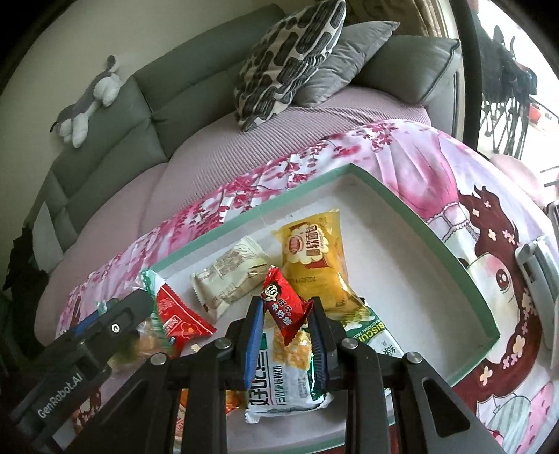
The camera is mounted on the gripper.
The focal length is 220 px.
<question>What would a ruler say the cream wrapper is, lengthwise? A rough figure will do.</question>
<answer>approx. 8 centimetres</answer>
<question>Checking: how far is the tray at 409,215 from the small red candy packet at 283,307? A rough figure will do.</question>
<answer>approx. 14 centimetres</answer>
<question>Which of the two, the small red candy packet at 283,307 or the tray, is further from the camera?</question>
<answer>the tray</answer>
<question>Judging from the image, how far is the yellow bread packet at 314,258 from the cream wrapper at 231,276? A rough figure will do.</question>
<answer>approx. 9 centimetres</answer>
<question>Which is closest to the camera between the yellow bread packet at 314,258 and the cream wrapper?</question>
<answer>the yellow bread packet</answer>
